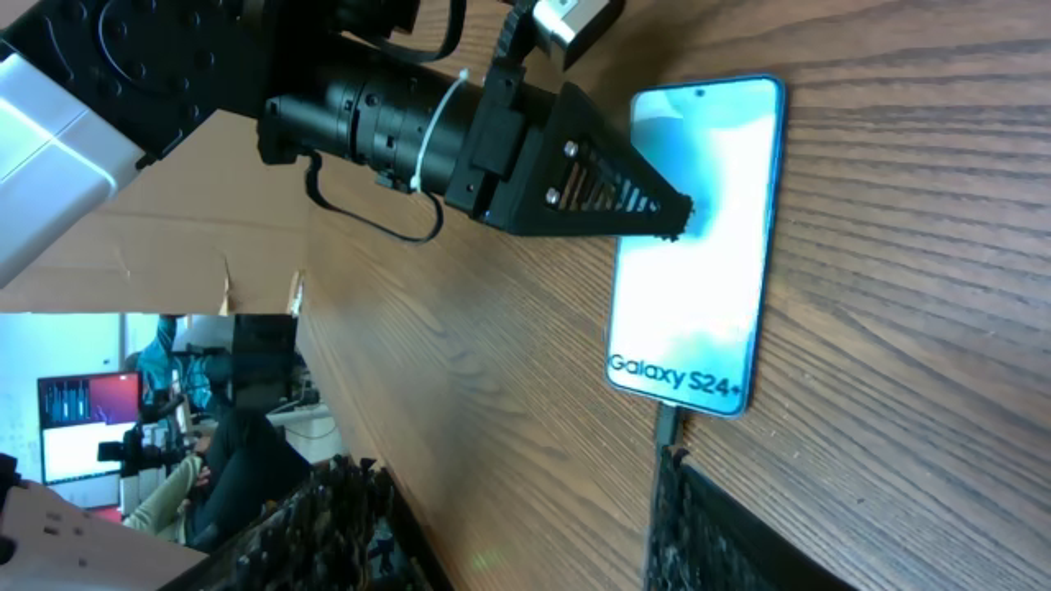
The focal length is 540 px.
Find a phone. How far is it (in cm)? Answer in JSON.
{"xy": [706, 123], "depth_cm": 26.1}
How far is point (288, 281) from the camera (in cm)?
86.6
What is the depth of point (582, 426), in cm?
34.1
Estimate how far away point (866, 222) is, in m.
0.213
